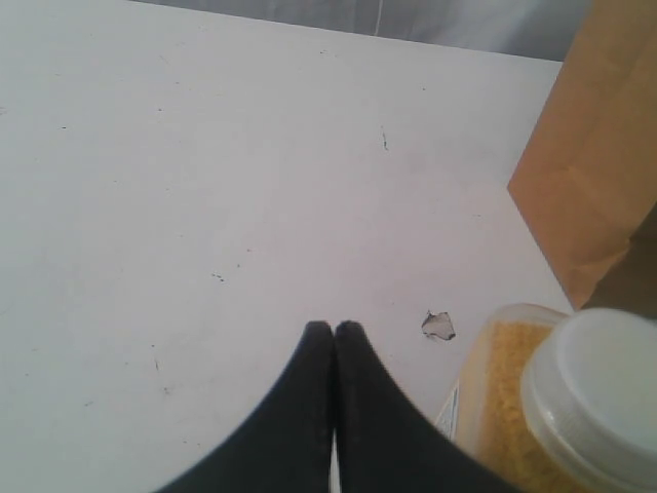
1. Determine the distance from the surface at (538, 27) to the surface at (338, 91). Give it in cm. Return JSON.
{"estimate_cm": 37.4}
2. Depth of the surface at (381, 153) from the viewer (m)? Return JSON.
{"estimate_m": 0.471}
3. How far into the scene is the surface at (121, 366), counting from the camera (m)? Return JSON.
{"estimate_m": 0.274}
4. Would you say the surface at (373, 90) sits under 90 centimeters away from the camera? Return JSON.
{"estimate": true}
